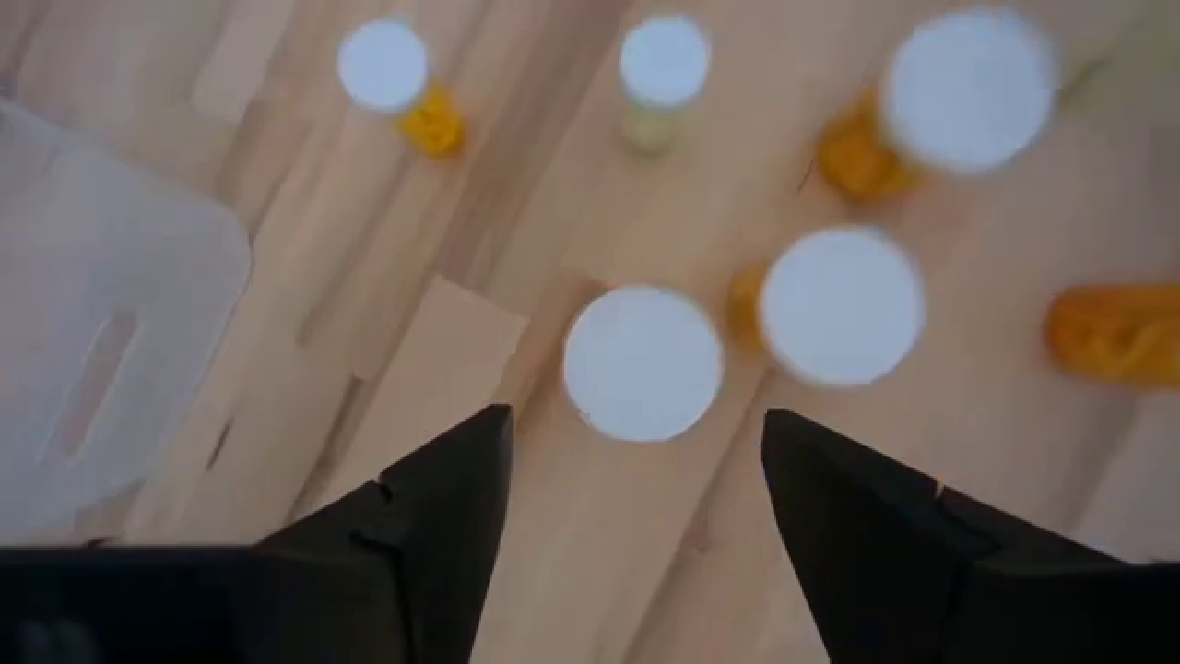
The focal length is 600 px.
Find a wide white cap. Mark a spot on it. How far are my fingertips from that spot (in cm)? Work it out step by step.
Where the fingertips would meet: at (649, 442), depth ≈ 11.0 cm
Wide white cap: at (968, 93), depth ≈ 16.4 cm
Ahead = object depth − fingertip depth = 16.4 − 11.0 = 5.4 cm
Right of the fingertips ≈ 9.4 cm
Down from the fingertips ≈ -8.7 cm
Straight-line distance = √(ahead² + right² + down²) = √(5.4² + 9.4² + (-8.7)²) = 13.9 cm
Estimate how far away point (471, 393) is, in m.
0.237
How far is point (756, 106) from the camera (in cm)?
23.2
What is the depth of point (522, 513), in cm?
24.0
